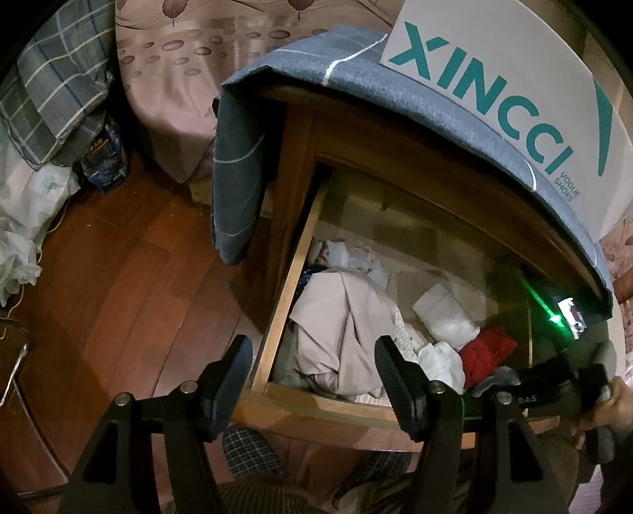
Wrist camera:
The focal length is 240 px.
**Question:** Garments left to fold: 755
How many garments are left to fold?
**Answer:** 755 garments

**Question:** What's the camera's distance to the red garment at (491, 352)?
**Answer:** 24.7 centimetres.

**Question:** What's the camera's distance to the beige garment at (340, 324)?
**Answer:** 19.9 centimetres.

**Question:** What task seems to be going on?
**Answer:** Someone seems to be handling clothes in a drawer using hand-held grippers.

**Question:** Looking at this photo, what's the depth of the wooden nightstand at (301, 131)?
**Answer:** 16.5 centimetres.

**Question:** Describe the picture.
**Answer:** A wooden nightstand topped with a blue-grey cloth and a white XINCCI item has its drawer pulled out, showing folded fabrics, with black gripper jaws in front and a reddish wood floor below.

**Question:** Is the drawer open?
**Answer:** Yes, it is open.

